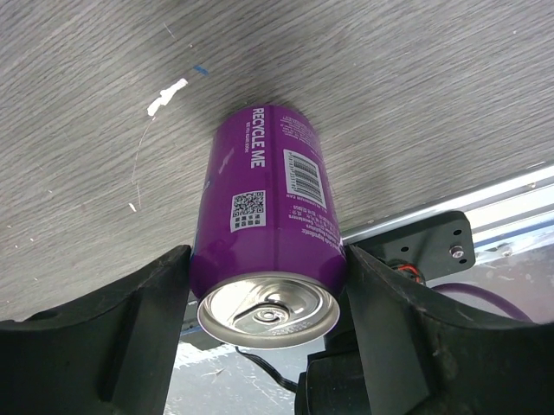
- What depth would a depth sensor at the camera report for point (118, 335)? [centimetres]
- approximately 8.0 centimeters
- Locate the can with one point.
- (268, 199)
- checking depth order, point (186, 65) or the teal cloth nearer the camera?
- no teal cloth in view
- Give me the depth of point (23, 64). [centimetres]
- approximately 17.2 centimeters
